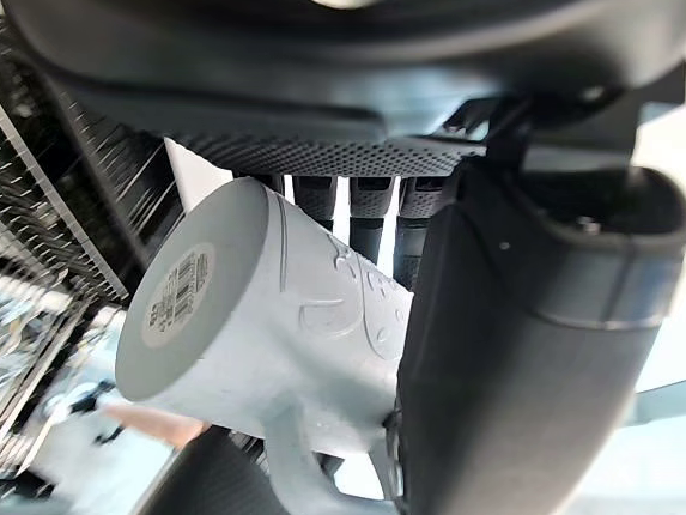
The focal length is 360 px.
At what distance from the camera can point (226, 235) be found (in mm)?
87

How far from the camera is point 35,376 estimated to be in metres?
0.572

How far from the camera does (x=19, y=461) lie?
0.511 m

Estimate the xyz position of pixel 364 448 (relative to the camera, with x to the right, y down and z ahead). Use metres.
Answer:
(0.006, 0.050, 0.091)

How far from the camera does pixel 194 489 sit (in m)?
0.116

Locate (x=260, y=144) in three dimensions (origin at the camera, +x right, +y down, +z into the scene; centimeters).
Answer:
(-1.8, -2.5, 8.0)

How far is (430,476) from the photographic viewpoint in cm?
6.3

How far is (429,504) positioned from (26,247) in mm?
694

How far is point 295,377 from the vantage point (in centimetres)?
8.0

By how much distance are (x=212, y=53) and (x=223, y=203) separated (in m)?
0.055

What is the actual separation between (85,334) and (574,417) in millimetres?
788

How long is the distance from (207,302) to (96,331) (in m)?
0.735

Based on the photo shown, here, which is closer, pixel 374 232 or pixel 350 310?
pixel 350 310

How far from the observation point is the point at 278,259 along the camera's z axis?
7.8cm

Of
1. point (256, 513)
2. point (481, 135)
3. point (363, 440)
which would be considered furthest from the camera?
point (256, 513)

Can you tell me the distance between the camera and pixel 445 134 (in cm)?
6.9

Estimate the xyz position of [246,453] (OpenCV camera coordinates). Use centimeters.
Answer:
(-3.8, 7.8, 13.7)

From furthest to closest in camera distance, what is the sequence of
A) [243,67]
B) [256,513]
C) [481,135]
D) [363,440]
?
[256,513] → [363,440] → [481,135] → [243,67]

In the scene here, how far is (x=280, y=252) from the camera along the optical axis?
0.078 metres

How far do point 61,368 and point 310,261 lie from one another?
729mm

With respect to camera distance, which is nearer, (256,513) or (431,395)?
(431,395)

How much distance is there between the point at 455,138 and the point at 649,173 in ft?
0.102

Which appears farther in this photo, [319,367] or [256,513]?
[256,513]
